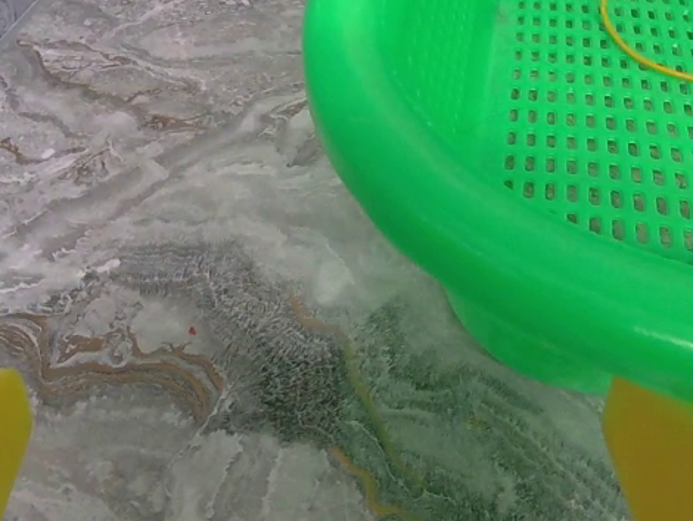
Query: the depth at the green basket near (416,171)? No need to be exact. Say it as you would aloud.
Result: eight centimetres
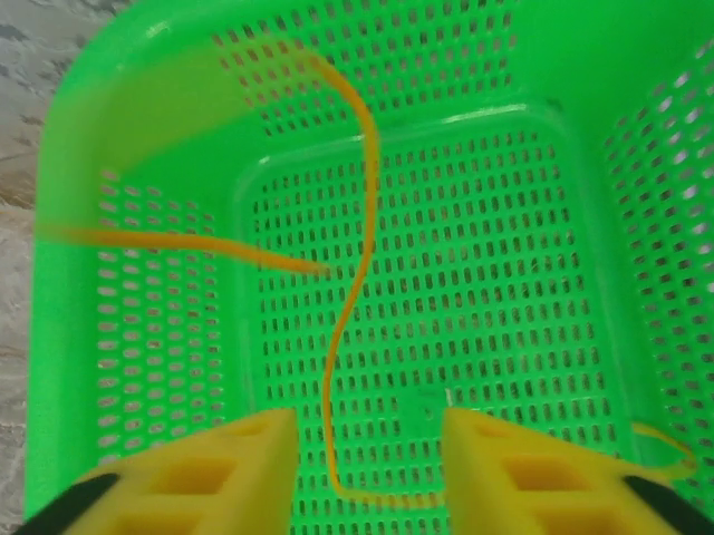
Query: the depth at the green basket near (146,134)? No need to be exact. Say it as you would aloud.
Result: twenty centimetres
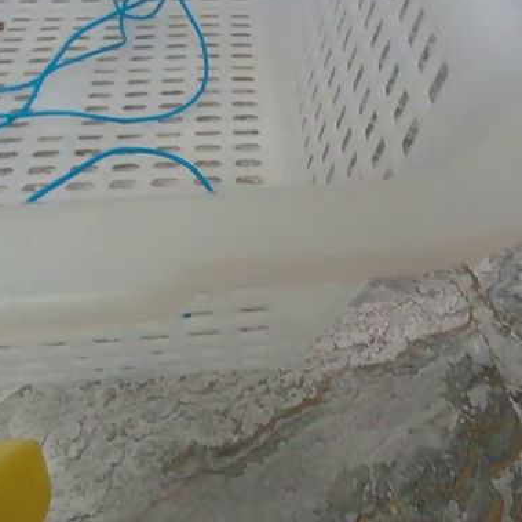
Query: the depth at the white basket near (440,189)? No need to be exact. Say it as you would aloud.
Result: seven centimetres
